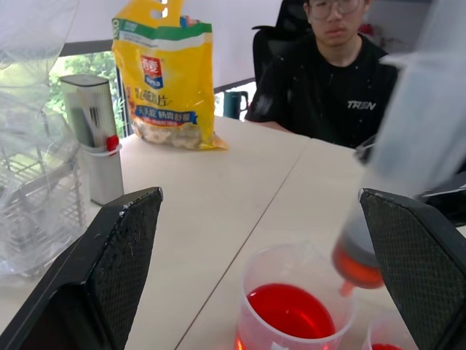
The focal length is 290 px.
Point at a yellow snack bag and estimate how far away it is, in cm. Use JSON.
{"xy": [162, 47], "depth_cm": 48.1}
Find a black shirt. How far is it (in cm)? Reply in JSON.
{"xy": [324, 101], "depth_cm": 93.6}
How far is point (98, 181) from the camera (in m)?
0.391
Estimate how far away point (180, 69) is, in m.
0.501
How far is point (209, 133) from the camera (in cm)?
59.6
